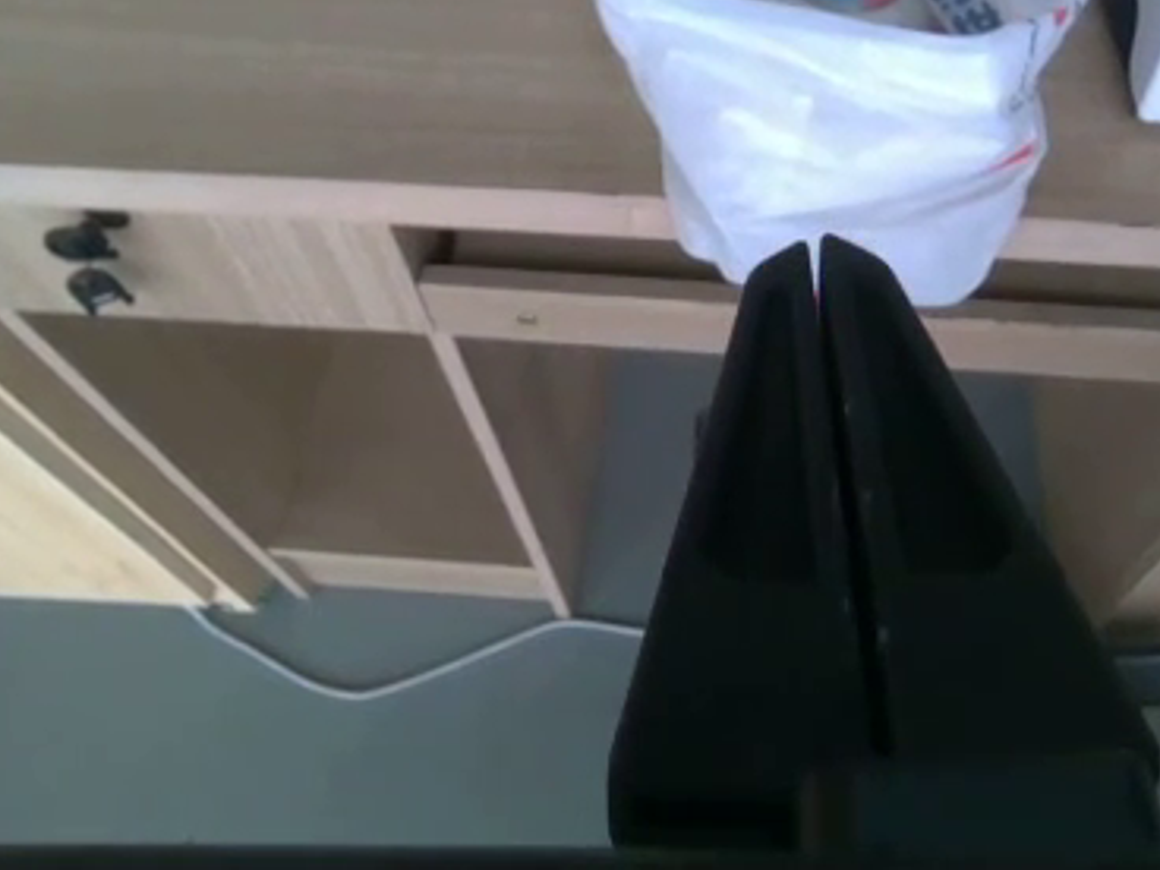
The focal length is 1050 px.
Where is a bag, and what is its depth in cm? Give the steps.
Location: (849, 127)
Edge pixels: (599, 5), (1064, 32)
Size in pixels = sqrt((1064 - 599)^2 + (32 - 5)^2) = 466 px
Actual size: about 17.5 cm
Depth = focal length * actual size / size in pixels = 1050 * 17.5 / 466 = 39.4 cm
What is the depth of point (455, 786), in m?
0.991
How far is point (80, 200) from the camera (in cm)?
48.5
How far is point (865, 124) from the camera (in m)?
0.373
